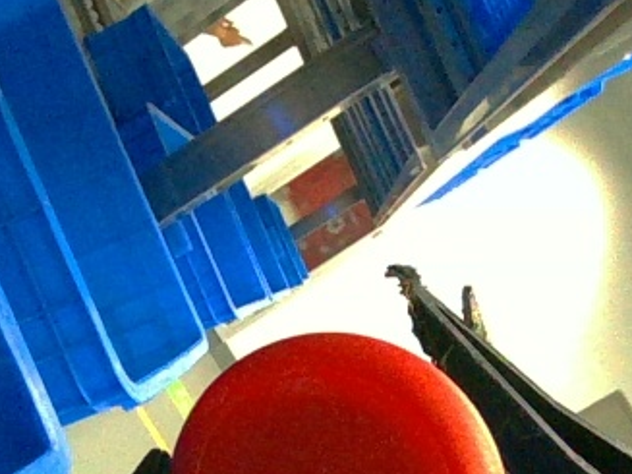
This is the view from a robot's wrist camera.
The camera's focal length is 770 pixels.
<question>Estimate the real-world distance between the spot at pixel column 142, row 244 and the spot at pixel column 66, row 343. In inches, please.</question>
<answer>approx. 12.8 in</answer>
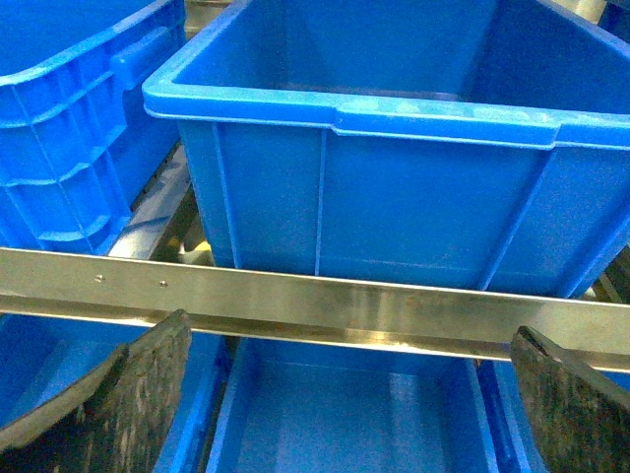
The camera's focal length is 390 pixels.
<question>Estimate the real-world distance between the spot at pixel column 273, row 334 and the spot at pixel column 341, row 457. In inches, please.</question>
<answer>approx. 20.9 in</answer>
